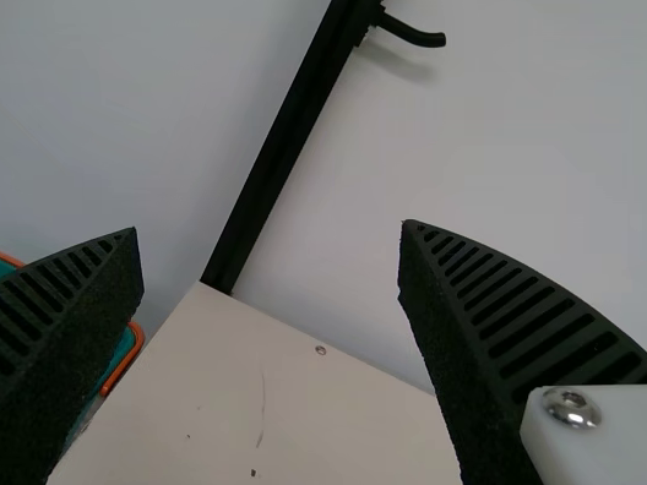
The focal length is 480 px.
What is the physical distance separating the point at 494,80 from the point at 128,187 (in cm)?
47.6

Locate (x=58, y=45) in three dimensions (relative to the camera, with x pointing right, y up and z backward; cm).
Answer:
(-32.2, 23.8, -55.6)

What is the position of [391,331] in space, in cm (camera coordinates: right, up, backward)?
(9.1, -11.9, -65.1)

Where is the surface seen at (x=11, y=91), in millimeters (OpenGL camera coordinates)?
(-391, 190, -575)

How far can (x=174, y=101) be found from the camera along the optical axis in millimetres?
590

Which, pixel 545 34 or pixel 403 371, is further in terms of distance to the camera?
pixel 403 371

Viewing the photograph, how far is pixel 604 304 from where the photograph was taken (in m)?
0.623

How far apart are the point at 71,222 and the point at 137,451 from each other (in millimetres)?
388

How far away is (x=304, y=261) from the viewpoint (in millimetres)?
635

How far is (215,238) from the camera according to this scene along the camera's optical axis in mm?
624

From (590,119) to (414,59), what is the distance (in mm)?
221

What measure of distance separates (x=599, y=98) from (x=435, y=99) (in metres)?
0.192

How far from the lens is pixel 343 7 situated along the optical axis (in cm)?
52.3

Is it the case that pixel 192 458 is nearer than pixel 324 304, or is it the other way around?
pixel 192 458

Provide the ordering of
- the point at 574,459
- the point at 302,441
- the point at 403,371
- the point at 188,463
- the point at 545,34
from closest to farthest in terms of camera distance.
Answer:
the point at 574,459, the point at 188,463, the point at 302,441, the point at 545,34, the point at 403,371

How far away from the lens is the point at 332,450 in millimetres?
448

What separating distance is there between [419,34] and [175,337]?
42.5 centimetres

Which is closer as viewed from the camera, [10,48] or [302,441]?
[302,441]

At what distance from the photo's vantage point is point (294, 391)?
49.1cm

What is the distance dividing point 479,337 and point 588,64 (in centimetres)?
59.3

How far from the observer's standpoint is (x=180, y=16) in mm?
563

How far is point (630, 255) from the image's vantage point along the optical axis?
1.991ft

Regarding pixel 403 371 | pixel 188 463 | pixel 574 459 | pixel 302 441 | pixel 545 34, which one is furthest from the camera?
pixel 403 371
